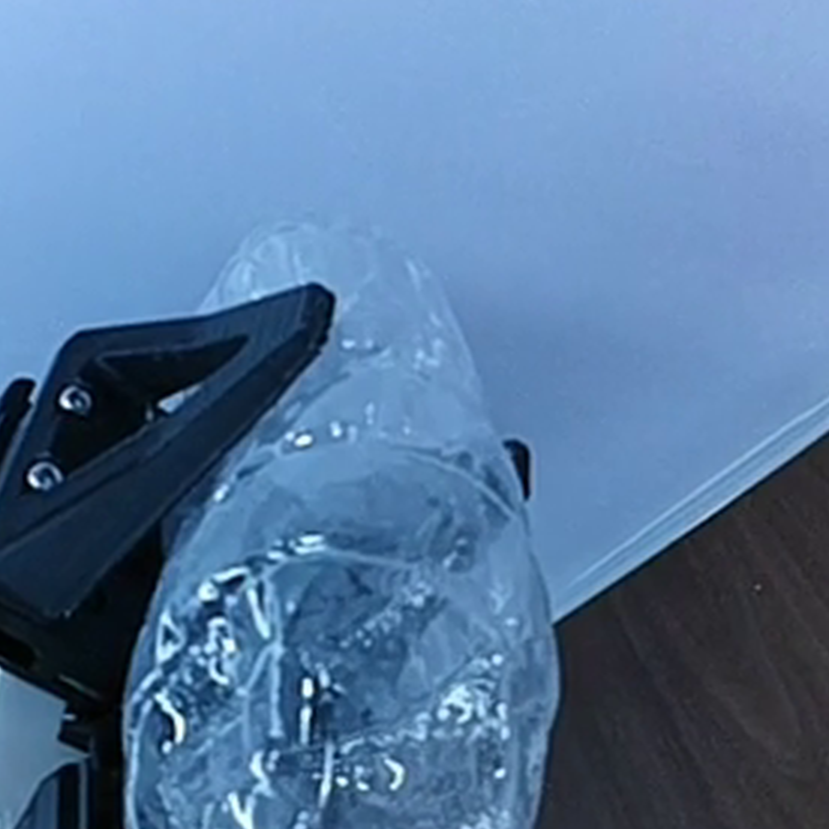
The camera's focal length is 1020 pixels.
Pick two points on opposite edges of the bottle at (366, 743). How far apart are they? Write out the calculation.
Actual span ≈ 5.4 cm
Endpoints: (123, 724), (542, 757)
Span in the image = √((542 - 123)² + (757 - 724)²) = 420 px
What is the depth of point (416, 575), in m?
0.130
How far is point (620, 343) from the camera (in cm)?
55.8
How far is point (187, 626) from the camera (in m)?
0.131
